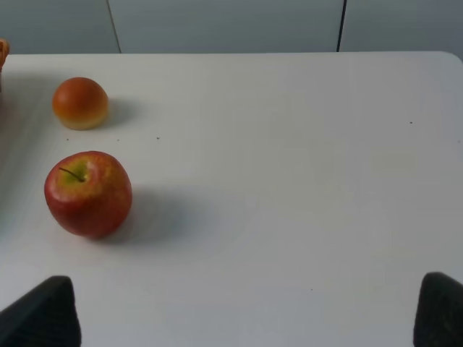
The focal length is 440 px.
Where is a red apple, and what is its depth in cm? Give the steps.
Position in the image: (87, 186)
Edge pixels: (70, 156), (109, 234)
Size in the image = √((109 - 70)² + (234 - 156)²) = 87 px
Actual size ≈ 8.3 cm
Distance from the camera = focal length × actual size / size in the image = 440 × 8.3 / 87 = 42.0 cm
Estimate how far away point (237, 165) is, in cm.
49.6
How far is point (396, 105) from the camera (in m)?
0.556
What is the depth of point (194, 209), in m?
0.458
